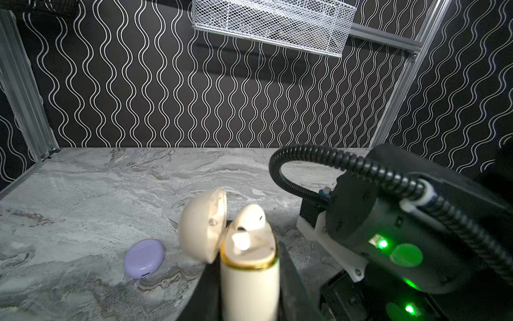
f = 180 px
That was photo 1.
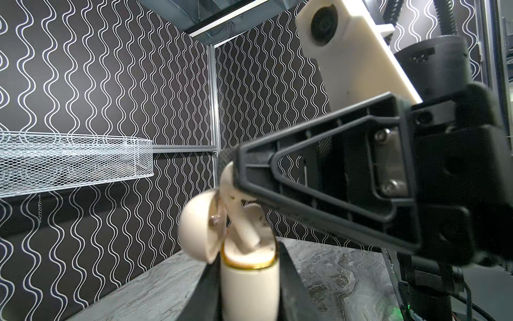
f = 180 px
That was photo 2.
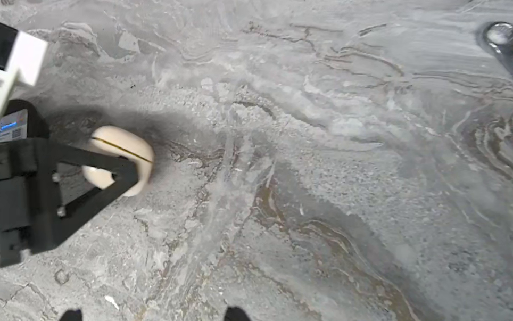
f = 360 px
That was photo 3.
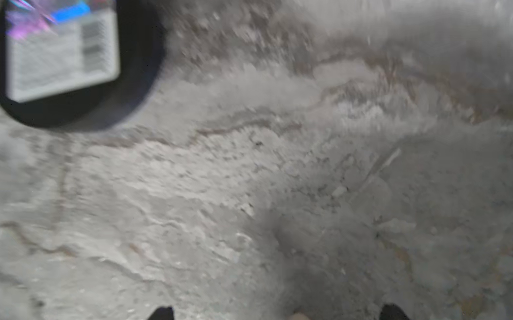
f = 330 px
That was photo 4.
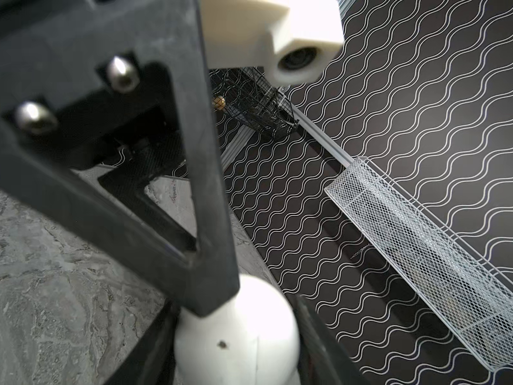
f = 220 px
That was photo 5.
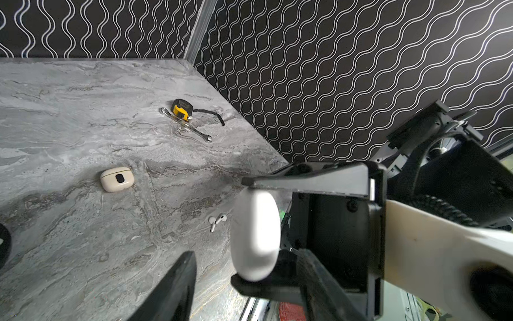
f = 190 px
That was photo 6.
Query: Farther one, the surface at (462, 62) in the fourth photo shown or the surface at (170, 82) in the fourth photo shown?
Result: the surface at (170, 82) in the fourth photo shown
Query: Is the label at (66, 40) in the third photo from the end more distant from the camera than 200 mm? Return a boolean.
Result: false
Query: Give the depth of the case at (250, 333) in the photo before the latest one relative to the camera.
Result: roughly 75 mm
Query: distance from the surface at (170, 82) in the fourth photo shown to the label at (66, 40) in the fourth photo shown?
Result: roughly 47 mm
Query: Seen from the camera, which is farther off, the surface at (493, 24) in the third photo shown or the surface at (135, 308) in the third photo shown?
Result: the surface at (493, 24) in the third photo shown
